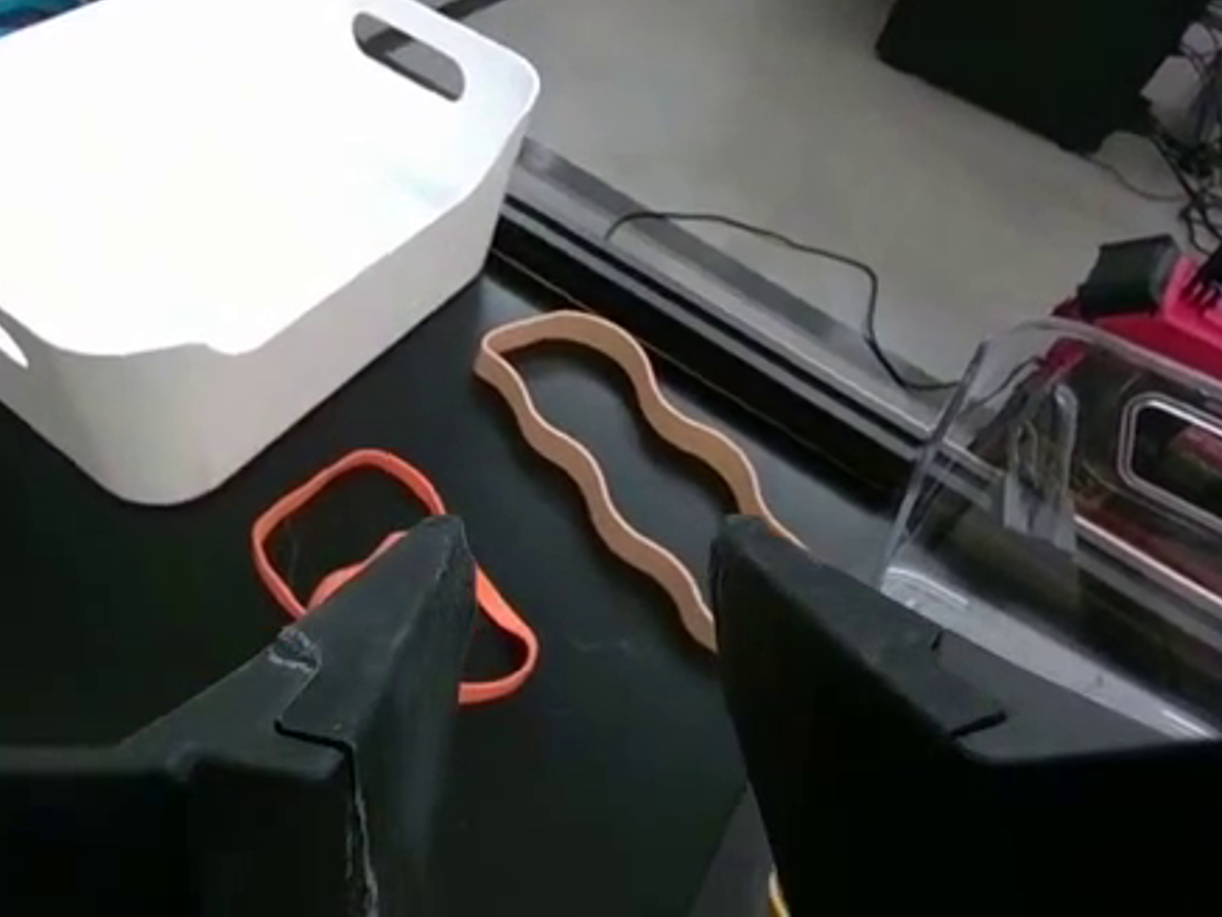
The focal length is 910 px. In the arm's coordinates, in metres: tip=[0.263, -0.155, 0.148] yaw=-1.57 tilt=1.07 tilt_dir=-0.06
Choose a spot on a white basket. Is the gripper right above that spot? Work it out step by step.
White basket: pixel (188, 163)
Where the gripper would land: (483, 887)
Gap right in the image: about -0.125 m
Gap up in the image: about 0.243 m
Image right, in the arm's axes = (cos(yaw), sin(yaw)) = (cos(-1.57), sin(-1.57)) = (0.001, -1.000)
Image up, in the arm's axes = (-sin(yaw), cos(yaw)) = (1.000, 0.001)
Move = gap right * image right + gap up * image up = -0.125 * (0.001, -1.000) + 0.243 * (1.000, 0.001) = (0.243, 0.125) m
Goal = tip + move = (0.263, -0.155) + (0.243, 0.125) = (0.506, -0.030) m
Length of the move = sqrt(0.243^2 + 0.125^2) = 0.273 m
Lined up (within 0.02 m)? 0.273 >= 0.02, so no
